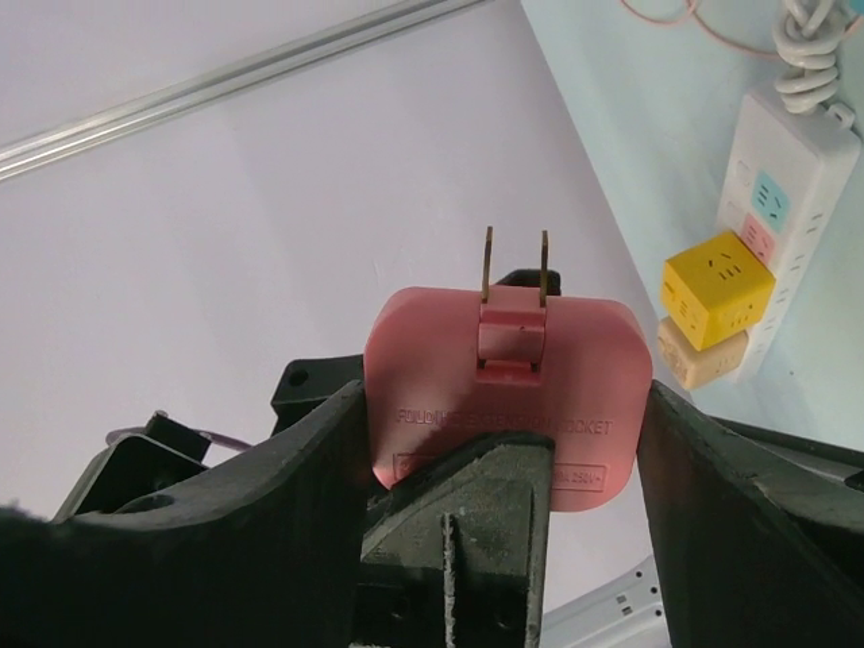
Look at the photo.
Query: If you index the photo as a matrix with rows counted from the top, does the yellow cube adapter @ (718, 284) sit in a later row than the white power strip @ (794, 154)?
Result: Yes
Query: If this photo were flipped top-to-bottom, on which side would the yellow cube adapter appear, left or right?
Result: Right
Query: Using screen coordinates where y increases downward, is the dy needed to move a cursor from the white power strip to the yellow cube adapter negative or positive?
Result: Positive
